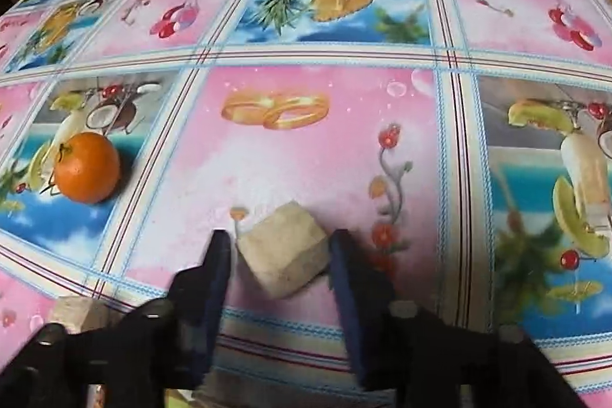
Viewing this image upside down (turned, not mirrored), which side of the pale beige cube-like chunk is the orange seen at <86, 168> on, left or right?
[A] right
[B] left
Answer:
[A] right
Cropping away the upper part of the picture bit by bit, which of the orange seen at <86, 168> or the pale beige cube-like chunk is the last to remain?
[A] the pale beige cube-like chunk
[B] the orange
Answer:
[A] the pale beige cube-like chunk
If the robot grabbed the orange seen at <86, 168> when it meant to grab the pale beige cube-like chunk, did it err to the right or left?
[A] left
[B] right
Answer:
[A] left
